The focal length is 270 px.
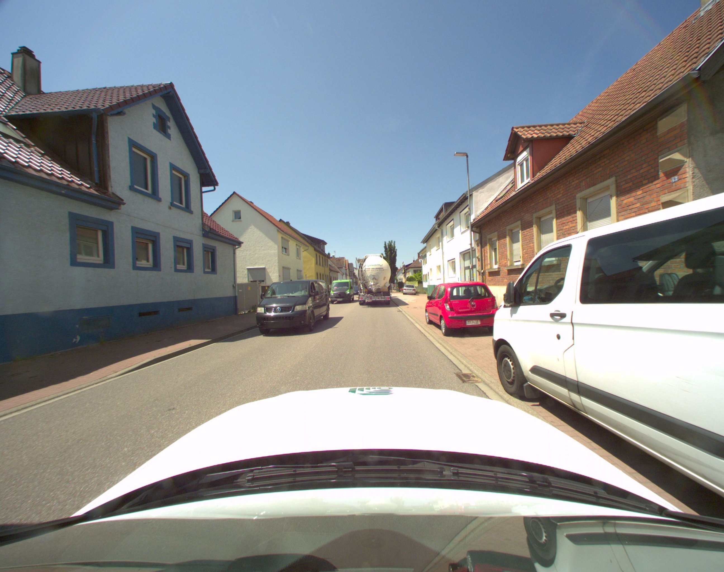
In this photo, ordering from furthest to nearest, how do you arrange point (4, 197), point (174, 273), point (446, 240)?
point (446, 240), point (174, 273), point (4, 197)

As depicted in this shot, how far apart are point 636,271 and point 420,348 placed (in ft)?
15.2

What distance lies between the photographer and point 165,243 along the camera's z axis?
10885 millimetres

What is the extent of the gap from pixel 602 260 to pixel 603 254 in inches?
2.5

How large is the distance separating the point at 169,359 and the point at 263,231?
18.9 meters

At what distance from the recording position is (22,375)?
193 centimetres

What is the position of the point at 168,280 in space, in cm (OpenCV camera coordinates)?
(-802, -17, 1093)

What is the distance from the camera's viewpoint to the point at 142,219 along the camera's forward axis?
9855 millimetres

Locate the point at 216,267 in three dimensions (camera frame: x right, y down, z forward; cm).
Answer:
(-801, -91, 1437)

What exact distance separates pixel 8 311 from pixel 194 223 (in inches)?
494

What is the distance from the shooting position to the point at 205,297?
43.8ft

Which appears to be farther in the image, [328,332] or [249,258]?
[249,258]

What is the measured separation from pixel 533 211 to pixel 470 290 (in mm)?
3941

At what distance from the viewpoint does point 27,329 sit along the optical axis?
1.99m

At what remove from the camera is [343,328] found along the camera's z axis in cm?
1000

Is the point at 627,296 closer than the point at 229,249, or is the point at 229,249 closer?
the point at 627,296

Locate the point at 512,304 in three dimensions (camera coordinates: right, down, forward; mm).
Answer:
(1916, 264, 3569)

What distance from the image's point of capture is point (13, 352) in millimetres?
1918

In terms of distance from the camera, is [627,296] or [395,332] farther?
[395,332]

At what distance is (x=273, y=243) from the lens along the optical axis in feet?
78.2

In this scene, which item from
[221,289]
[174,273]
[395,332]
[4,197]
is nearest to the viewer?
[4,197]

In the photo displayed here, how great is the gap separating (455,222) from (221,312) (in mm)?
15791

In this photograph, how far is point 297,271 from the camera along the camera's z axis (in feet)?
97.0
